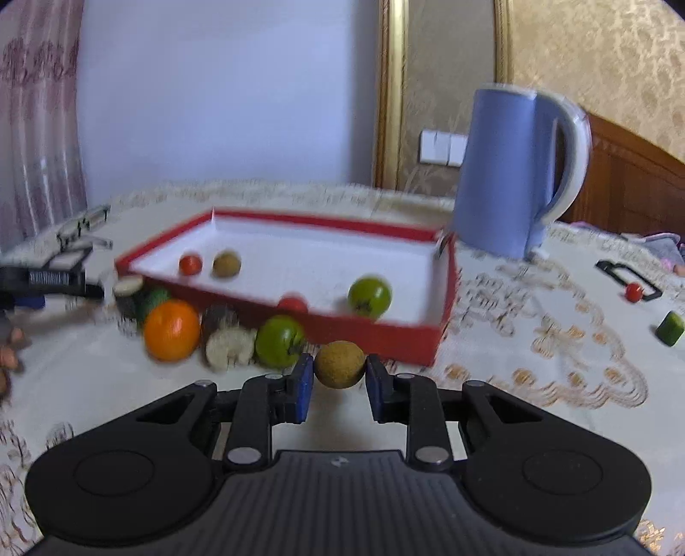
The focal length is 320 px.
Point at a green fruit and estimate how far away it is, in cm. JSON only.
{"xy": [279, 342], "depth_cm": 19.5}
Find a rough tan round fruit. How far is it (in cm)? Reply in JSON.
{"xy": [338, 363], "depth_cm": 13.1}
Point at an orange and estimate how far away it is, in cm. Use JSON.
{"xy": [172, 325], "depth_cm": 19.3}
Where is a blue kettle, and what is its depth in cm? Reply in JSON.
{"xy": [505, 205], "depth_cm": 36.1}
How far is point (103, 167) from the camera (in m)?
0.981
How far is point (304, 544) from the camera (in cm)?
3.6
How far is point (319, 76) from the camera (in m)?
0.844
